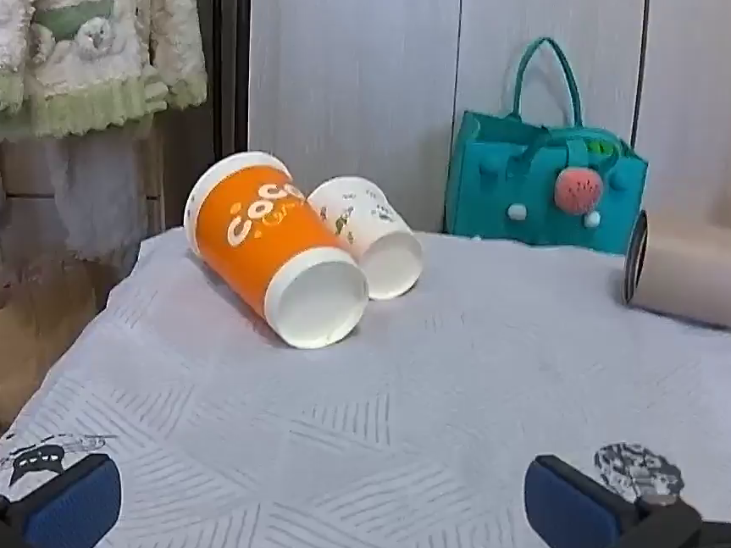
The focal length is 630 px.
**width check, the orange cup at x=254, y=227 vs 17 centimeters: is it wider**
no

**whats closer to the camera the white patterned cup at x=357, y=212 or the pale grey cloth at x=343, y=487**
Should be the pale grey cloth.

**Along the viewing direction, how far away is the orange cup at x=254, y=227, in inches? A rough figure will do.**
14 inches, roughly.

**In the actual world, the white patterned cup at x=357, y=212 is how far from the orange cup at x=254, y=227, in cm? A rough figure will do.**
They're about 9 centimeters apart.

